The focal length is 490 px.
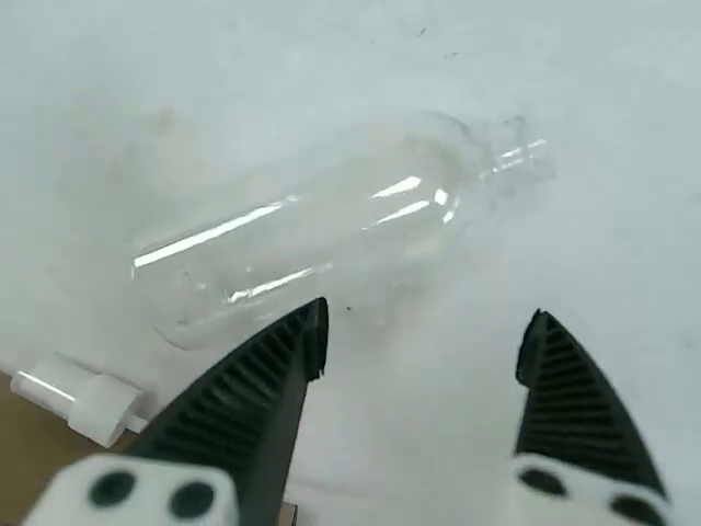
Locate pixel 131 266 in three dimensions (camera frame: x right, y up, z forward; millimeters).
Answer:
(-77, -1, 166)

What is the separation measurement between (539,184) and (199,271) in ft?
0.37

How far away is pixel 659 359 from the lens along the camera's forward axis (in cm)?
17.0

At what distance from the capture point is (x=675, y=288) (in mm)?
158

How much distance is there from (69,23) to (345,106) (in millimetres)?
79

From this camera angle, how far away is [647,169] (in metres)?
0.14

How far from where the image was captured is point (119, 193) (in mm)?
156

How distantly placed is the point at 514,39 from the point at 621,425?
0.324 ft

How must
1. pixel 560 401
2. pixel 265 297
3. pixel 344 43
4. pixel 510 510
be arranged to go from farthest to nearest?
pixel 265 297 > pixel 344 43 > pixel 560 401 > pixel 510 510

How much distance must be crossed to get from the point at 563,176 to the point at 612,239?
2.6cm

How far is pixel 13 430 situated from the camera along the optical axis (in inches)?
7.70

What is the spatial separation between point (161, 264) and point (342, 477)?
0.365 ft

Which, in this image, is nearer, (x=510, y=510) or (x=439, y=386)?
(x=510, y=510)

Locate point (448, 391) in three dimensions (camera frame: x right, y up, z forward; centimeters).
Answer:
(3.2, -4.7, 18.1)

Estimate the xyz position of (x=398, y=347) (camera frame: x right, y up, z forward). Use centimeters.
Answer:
(1.3, -3.0, 17.5)

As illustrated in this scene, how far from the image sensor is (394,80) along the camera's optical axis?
5.42 inches

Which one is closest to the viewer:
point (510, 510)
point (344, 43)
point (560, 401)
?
point (510, 510)

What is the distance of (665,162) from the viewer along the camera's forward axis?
0.14m

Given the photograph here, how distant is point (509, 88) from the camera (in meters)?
0.14

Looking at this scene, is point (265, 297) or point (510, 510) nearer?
point (510, 510)

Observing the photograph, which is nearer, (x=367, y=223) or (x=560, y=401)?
(x=560, y=401)

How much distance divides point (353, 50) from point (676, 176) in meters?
0.10

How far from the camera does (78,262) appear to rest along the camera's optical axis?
0.547ft
